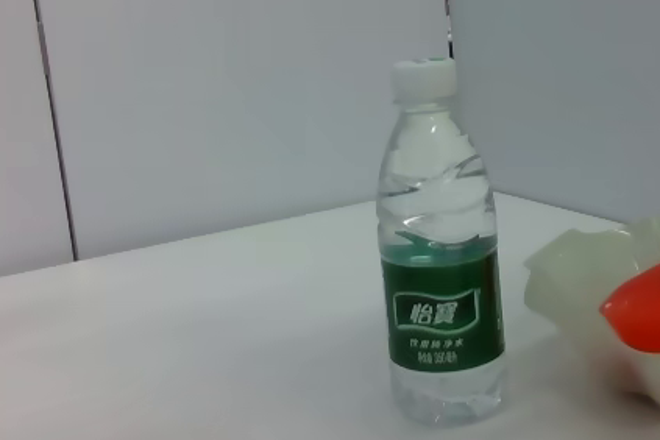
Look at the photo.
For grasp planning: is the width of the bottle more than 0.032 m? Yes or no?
yes

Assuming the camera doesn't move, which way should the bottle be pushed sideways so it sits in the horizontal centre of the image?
left

